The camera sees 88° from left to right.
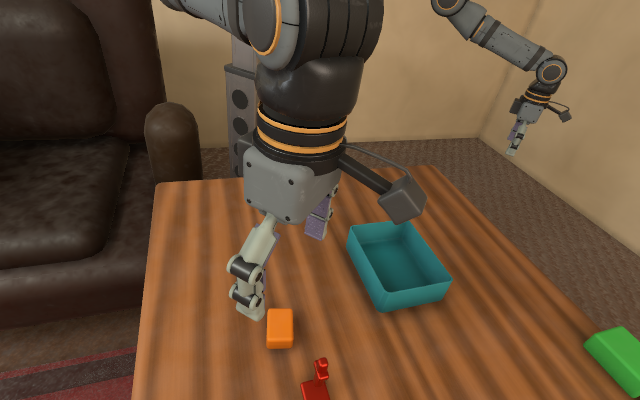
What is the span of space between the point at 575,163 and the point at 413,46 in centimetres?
138.6

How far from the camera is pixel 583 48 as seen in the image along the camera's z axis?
86.74 inches

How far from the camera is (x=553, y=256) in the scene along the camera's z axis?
1.916 meters

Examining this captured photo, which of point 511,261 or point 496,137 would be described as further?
point 496,137

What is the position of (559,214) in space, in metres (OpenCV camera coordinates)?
(1.621, 0.098, 2.267)

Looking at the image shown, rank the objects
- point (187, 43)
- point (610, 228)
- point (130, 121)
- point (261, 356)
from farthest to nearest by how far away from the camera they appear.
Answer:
point (610, 228) → point (187, 43) → point (130, 121) → point (261, 356)

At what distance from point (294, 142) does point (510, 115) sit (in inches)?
121.45

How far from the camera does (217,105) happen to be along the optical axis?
7.300 ft

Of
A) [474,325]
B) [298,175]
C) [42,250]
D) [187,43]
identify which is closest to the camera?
[298,175]

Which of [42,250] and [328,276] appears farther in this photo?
[42,250]

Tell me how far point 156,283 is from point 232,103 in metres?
0.630

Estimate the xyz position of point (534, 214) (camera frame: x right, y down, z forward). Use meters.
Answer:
(1.428, 0.097, 2.230)

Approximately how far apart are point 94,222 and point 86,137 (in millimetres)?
490

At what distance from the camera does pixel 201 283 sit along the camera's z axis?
55.6 centimetres

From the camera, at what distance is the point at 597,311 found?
1.632 meters

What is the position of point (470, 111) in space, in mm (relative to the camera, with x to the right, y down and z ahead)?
(1305, -768, 2906)

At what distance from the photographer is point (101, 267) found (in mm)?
1011

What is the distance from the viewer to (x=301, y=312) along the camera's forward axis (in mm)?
536

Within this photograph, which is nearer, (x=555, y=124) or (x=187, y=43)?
(x=187, y=43)

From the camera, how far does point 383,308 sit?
542 mm

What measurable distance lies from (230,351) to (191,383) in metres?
0.061

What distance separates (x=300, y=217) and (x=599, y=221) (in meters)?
2.704

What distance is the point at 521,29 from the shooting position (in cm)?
255.7
